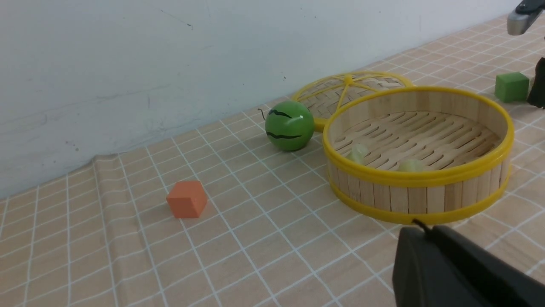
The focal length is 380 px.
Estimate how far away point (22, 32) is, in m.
0.57
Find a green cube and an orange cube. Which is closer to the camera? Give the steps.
Green cube: at (512, 82), depth ≈ 58.2 cm
Orange cube: at (186, 198), depth ≈ 48.7 cm
Comparison: 48.7 < 58.2
Closer to the camera: orange cube
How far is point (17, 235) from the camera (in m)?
0.55
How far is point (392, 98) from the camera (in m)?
0.56
